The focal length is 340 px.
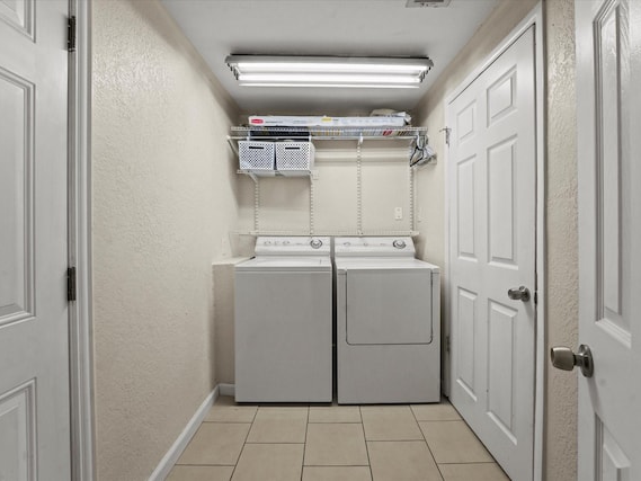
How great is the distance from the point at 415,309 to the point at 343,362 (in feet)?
1.97

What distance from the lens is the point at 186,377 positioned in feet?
6.29

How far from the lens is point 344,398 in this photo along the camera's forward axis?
2288 mm

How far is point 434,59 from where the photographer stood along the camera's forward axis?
217 cm

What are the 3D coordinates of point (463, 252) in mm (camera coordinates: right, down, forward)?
(864, 75, 2037)

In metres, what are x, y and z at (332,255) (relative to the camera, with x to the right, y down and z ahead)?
(0.11, 0.13, 3.00)

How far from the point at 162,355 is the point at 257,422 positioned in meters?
0.83

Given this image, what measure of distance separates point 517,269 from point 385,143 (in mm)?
1844

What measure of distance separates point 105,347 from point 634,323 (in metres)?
1.43

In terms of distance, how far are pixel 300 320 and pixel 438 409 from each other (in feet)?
3.52

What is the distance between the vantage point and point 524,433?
56.4 inches

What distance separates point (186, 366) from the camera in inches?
75.6

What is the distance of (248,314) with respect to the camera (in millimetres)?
2300

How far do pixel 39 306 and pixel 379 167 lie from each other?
259 centimetres

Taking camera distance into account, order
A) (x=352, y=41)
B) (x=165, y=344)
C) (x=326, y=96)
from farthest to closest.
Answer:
(x=326, y=96)
(x=352, y=41)
(x=165, y=344)

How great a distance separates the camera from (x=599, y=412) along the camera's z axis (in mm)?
587

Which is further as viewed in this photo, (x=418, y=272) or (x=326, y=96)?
(x=326, y=96)

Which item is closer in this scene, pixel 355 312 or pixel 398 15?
pixel 398 15

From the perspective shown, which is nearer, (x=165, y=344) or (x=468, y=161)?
(x=165, y=344)

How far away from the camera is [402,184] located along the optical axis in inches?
119

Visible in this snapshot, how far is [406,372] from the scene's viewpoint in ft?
7.46

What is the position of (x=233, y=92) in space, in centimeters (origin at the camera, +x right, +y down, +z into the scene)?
(-68, -116, 271)

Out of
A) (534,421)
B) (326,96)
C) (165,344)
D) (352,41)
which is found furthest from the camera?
(326,96)
